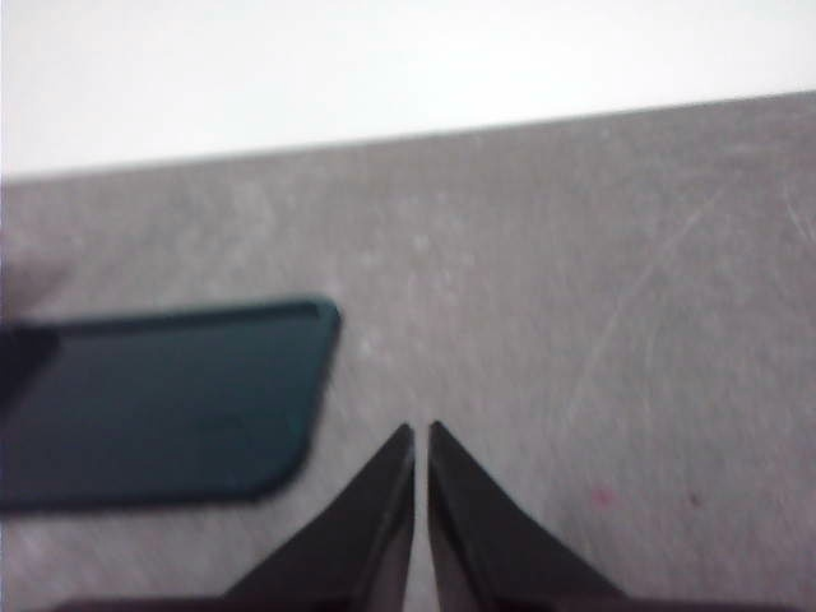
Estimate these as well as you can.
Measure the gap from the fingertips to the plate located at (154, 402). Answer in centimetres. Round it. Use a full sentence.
The plate located at (154, 402) is located 26 cm from the end effector's fingertips.
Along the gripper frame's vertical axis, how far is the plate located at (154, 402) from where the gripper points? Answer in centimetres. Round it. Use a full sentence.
The TCP, moving up or down in the gripper's frame to center on the plate located at (154, 402), needs to go 10 cm down.
